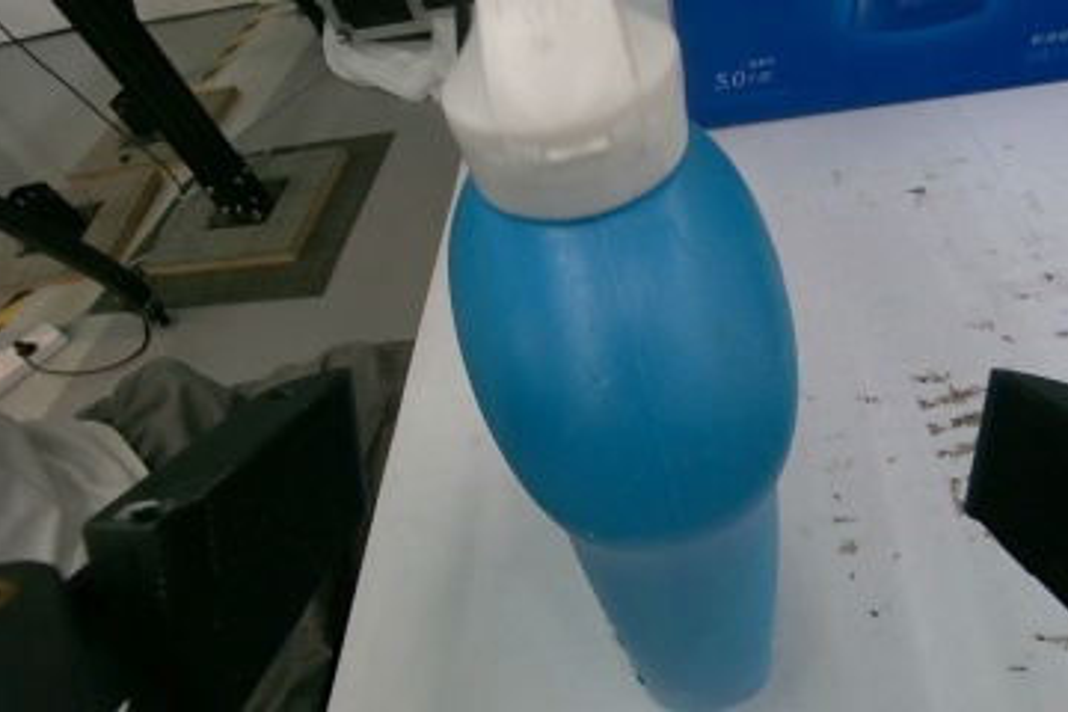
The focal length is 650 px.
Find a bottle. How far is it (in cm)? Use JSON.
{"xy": [624, 318], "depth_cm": 8.6}
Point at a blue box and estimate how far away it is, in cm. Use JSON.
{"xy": [787, 57], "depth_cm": 34.8}
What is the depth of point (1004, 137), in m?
0.34
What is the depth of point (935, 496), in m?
0.23
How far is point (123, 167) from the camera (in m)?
1.75
